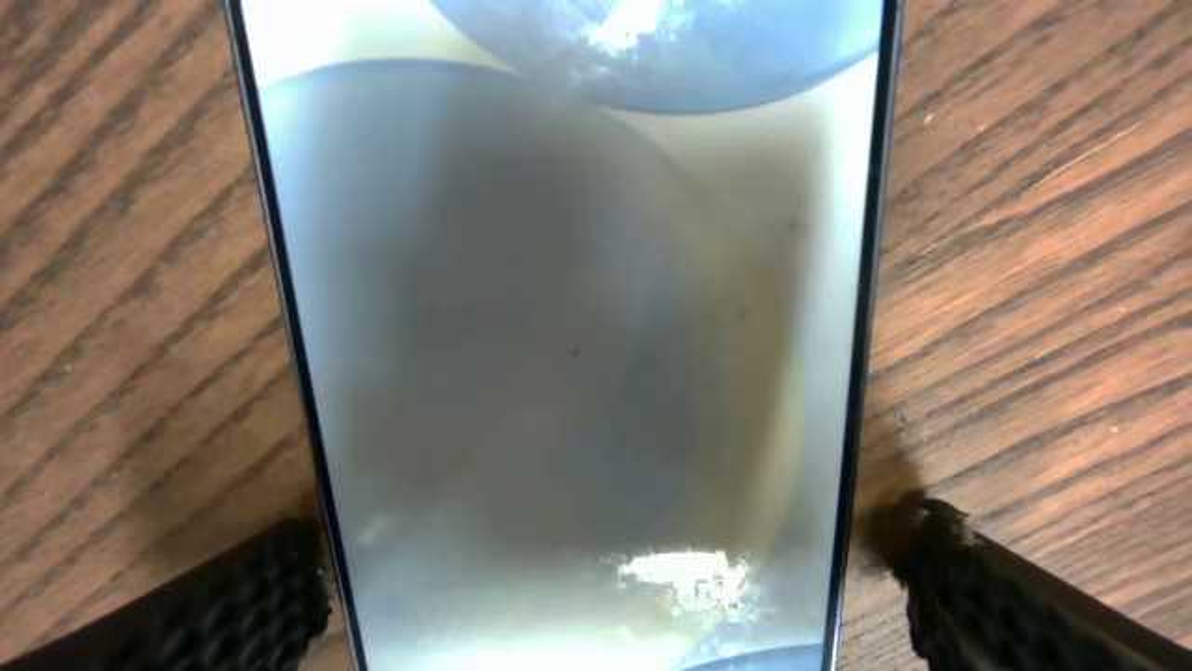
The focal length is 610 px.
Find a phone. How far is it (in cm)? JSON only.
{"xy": [572, 178], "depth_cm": 7.9}
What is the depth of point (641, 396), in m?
0.088
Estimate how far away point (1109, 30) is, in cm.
7.6
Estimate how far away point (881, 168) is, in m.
0.080
